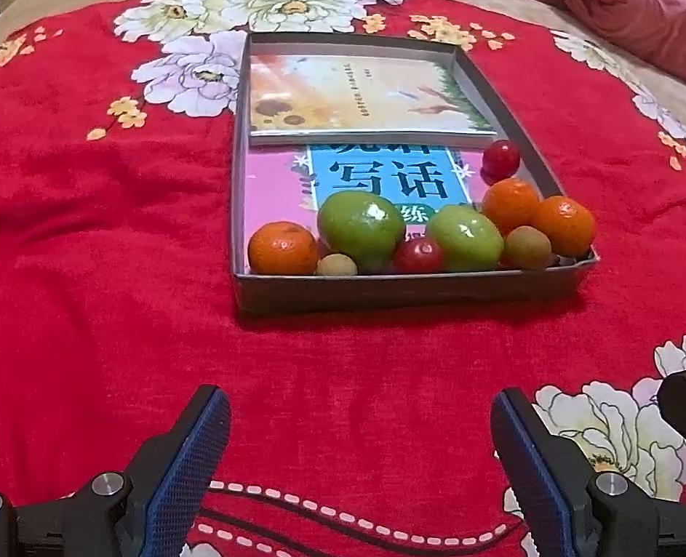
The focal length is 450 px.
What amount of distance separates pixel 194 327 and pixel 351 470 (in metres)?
0.110

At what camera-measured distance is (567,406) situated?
0.230m

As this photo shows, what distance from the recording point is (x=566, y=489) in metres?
0.072

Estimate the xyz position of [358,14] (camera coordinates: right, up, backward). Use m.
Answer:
(0.015, 0.322, -0.481)

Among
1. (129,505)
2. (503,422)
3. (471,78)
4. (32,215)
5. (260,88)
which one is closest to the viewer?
(129,505)

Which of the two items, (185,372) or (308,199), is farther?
(308,199)

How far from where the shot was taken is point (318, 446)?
206mm

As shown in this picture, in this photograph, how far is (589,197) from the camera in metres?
0.335

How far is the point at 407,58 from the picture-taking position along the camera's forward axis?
42.7 centimetres

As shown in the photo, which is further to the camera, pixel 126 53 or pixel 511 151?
pixel 126 53

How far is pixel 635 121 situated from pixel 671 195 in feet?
0.402

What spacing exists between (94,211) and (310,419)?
20.8cm

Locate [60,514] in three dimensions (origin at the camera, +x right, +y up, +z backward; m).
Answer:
(-0.058, -0.048, -0.069)

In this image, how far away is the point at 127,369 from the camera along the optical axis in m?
0.212

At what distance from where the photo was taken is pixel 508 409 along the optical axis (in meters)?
0.103

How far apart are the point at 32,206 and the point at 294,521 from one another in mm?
274

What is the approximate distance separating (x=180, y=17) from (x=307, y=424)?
467 mm

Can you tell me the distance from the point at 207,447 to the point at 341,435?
12.0 cm

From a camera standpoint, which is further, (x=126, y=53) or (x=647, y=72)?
(x=647, y=72)

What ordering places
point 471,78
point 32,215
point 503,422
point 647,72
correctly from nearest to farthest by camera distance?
point 503,422 → point 32,215 → point 471,78 → point 647,72

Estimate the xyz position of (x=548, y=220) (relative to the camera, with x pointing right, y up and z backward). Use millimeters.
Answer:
(125, 35, -252)

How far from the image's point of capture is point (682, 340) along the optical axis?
251 millimetres

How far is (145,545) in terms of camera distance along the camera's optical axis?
2.52 inches
